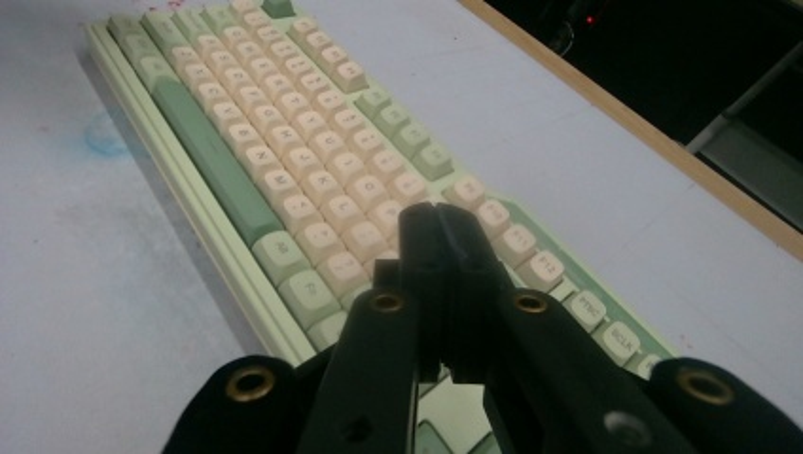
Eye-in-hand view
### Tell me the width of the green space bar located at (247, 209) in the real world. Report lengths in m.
0.017 m

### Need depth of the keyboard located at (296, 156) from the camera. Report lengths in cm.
21.4 cm

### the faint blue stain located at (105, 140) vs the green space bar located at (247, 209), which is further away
the faint blue stain

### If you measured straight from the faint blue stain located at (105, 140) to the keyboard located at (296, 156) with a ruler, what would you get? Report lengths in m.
0.109 m

